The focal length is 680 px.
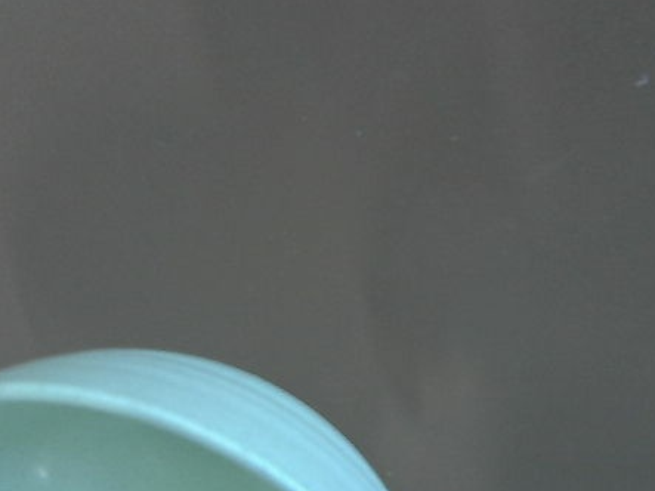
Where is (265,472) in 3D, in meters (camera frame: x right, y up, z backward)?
(-0.010, -0.037, -0.112)

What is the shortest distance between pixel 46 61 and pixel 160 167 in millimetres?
54

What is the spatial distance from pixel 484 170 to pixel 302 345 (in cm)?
8.3

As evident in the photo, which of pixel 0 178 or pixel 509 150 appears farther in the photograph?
pixel 0 178

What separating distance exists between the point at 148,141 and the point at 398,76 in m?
0.088

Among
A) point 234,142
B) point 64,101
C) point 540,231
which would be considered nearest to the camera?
point 540,231

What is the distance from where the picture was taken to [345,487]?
0.399 feet

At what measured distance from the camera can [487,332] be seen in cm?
20.0

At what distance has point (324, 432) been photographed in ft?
0.434

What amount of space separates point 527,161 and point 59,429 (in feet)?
0.449

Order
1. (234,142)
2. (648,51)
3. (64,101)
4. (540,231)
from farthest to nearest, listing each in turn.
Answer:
(64,101) → (234,142) → (540,231) → (648,51)

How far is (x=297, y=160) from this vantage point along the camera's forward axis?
21.1 cm

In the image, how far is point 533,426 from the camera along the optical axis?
0.658ft

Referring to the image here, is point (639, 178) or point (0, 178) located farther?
point (0, 178)

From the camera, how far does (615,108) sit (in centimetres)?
17.3

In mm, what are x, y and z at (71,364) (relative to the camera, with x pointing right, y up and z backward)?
(-48, -22, -130)

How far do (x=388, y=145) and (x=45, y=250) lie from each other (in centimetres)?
14.0

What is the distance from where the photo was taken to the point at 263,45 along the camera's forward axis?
207mm

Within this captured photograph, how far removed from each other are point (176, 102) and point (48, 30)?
0.053 meters

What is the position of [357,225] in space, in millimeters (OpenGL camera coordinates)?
(9, 6, -209)

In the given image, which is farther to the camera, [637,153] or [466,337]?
[466,337]

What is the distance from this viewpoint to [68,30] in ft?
0.763

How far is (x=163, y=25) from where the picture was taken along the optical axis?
0.717 ft
